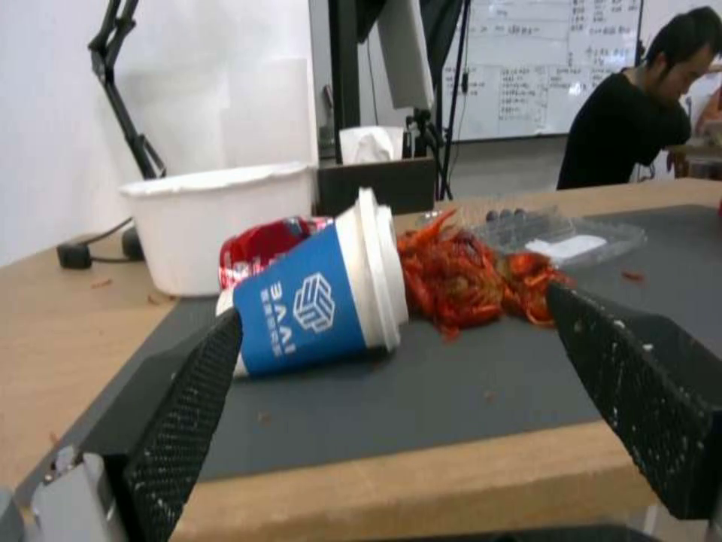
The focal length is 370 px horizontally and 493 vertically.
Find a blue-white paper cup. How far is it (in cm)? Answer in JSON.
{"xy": [329, 302], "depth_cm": 22.3}
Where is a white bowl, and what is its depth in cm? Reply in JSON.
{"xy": [186, 215], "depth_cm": 34.7}
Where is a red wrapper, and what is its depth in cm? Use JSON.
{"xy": [252, 251], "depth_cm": 31.3}
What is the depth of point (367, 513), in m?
0.16
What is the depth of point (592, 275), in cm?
35.7
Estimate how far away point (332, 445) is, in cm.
19.0
